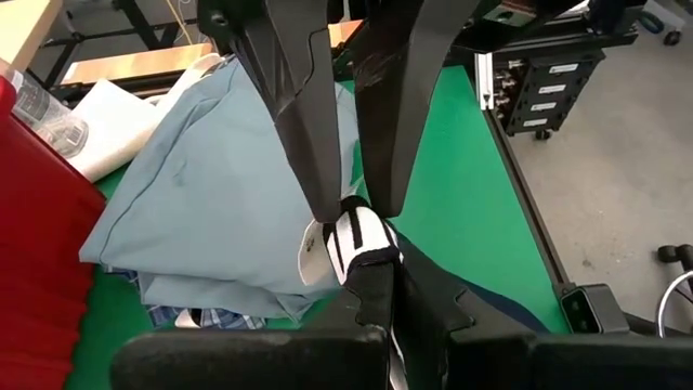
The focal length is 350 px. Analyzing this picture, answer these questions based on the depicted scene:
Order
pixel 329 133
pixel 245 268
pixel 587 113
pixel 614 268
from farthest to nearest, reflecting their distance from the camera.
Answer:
pixel 587 113, pixel 614 268, pixel 245 268, pixel 329 133

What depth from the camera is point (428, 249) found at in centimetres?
42.2

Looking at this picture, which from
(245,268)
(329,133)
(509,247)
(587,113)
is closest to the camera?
(329,133)

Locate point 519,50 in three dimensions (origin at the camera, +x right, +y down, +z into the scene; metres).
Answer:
(0.282, -0.247, 0.578)

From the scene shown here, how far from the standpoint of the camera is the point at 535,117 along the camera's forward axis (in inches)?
27.42

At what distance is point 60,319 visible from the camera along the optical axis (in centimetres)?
37.7

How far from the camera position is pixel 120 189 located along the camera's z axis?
1.188 ft

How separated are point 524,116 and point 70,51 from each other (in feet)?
9.124

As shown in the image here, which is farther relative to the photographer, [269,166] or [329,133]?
[269,166]

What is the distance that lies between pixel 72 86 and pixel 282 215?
577mm

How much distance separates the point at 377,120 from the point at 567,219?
1.447 m

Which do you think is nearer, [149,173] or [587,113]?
[149,173]

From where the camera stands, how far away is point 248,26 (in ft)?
0.343

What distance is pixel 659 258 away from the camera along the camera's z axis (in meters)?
1.193

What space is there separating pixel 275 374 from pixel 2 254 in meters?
0.422

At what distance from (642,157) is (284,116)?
1.810m

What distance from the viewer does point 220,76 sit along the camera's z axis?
455mm

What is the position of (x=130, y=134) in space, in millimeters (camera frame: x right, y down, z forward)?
(-334, -97, 529)

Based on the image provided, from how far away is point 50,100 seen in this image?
0.520 meters

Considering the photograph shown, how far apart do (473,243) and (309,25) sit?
0.378 m

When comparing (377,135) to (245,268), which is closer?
(377,135)

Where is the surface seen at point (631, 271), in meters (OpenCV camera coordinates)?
(0.963, 0.248, 1.182)

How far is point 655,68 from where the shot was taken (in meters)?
1.682
